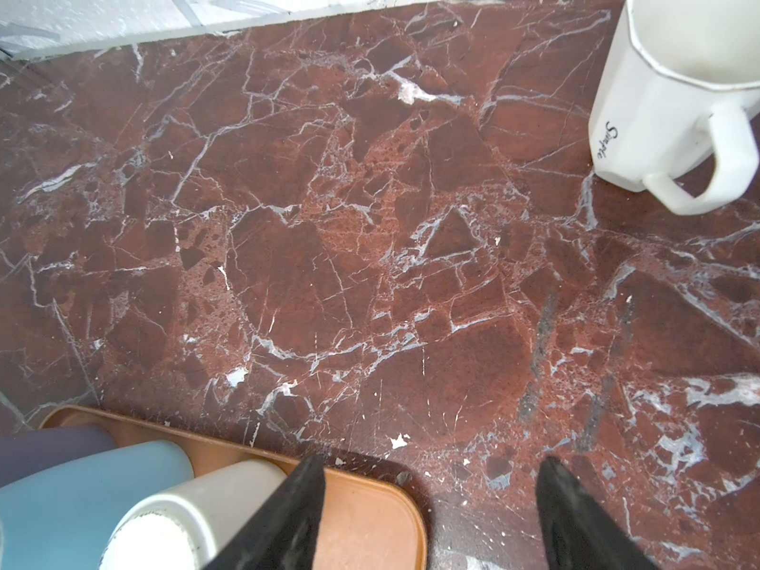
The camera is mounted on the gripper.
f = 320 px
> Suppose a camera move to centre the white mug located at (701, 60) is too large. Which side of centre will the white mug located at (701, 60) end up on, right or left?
left
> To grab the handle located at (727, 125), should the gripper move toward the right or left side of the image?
right
